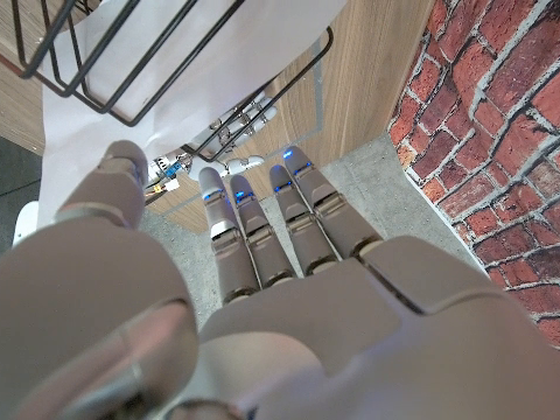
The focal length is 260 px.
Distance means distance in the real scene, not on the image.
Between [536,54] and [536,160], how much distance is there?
0.506 feet

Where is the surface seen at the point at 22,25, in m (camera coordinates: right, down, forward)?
(-0.259, -0.171, 0.270)

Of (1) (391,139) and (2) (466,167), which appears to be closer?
(2) (466,167)

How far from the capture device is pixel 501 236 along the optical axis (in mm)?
631

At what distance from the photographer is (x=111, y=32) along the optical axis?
0.424 feet

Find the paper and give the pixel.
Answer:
[75,138]

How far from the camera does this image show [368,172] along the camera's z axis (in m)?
0.845

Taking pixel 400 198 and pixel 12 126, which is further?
pixel 400 198

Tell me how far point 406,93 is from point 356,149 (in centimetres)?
21.2

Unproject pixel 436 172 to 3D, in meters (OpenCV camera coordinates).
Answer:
(0.445, -0.098, 0.731)

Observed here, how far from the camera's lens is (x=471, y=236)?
0.708 m

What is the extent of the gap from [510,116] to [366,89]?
296 millimetres

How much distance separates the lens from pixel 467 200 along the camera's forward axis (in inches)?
26.74

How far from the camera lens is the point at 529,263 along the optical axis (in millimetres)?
583

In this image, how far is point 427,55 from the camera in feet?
1.962

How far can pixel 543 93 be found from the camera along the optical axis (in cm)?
37.1

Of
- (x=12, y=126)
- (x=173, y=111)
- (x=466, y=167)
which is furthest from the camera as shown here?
(x=466, y=167)

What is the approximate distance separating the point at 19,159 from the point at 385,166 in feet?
4.521
